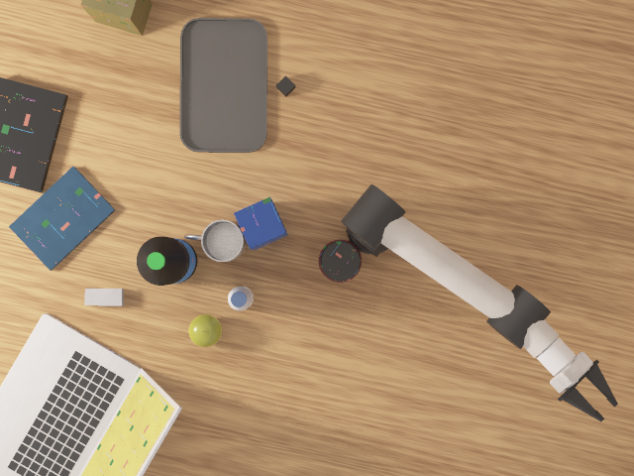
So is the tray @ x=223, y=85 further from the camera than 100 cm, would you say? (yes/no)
Yes
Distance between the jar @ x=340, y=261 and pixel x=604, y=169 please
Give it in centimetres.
It comes to 58 cm.
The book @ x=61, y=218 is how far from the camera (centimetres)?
I'd say 242 cm.
